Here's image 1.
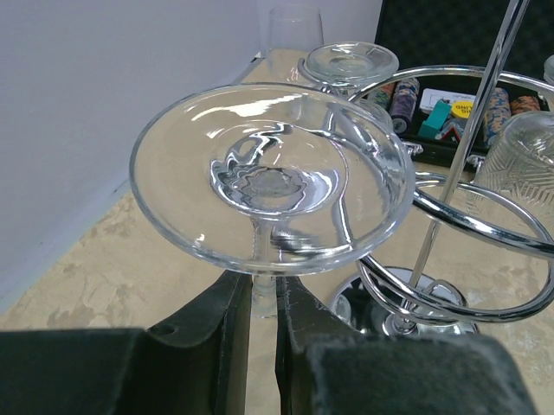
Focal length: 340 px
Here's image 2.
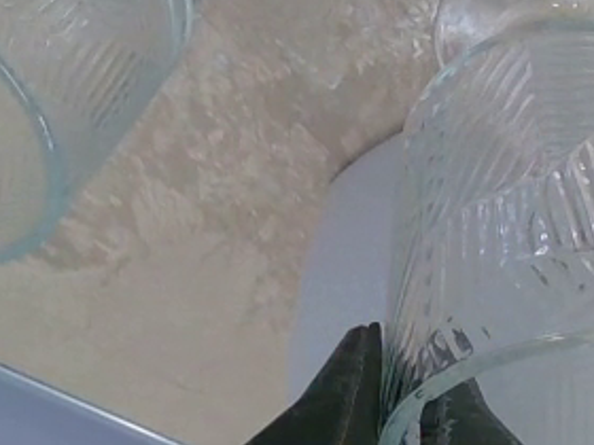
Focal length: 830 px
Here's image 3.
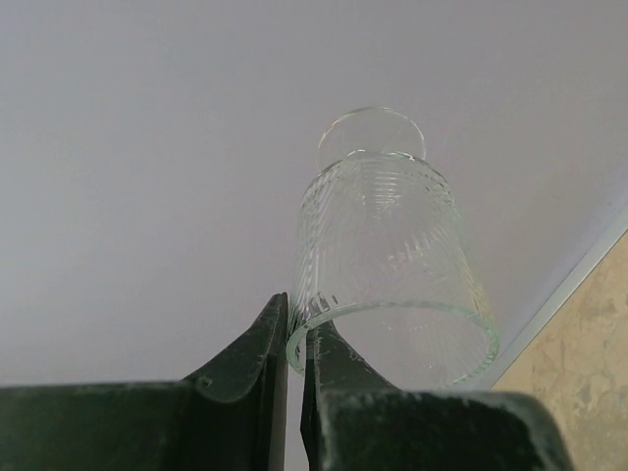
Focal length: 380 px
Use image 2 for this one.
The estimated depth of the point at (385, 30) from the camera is 9.8 inches.
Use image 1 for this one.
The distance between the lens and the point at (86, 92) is 17.0 inches.
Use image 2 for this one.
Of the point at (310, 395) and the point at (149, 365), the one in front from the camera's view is the point at (310, 395).
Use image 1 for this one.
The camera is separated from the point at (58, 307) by 14.2 inches.
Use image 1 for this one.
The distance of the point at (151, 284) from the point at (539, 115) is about 15.0 inches.
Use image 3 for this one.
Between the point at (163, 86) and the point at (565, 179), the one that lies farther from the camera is the point at (565, 179).
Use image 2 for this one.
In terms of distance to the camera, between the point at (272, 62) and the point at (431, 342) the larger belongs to the point at (272, 62).
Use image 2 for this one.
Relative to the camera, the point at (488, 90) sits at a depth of 5.5 inches.
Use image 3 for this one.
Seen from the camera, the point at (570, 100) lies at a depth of 15.6 inches.
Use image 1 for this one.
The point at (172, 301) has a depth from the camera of 14.2 inches.
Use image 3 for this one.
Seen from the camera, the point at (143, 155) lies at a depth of 15.3 inches.
